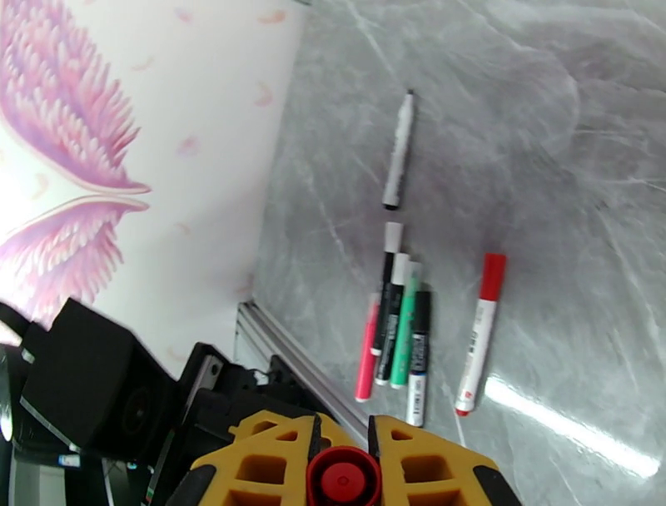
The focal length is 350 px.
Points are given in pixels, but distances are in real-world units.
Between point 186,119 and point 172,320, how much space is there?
1.399 ft

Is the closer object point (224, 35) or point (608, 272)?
point (608, 272)

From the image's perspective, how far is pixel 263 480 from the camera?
0.07 m

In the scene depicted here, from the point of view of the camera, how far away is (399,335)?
34.7 cm

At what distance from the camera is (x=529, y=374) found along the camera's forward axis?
23.9 centimetres

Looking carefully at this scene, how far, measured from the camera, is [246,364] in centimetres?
73.0

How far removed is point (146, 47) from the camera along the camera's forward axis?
0.51 meters

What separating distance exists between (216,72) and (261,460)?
0.72 m

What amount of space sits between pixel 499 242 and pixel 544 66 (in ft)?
0.54

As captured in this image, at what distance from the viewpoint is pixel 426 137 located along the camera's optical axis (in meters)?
0.35

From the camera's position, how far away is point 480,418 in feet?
0.89

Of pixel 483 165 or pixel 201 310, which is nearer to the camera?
pixel 483 165

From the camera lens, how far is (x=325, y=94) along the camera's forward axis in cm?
51.9

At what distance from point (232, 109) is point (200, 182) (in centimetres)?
16.3

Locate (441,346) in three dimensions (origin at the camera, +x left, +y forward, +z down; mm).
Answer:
(-94, 318, 87)

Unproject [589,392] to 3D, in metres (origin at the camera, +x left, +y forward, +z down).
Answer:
(-0.182, 0.192, 0.101)

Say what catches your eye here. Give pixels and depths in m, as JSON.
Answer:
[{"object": "red cap", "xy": [343, 479], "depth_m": 0.062}]

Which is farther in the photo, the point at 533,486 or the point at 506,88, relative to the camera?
the point at 506,88
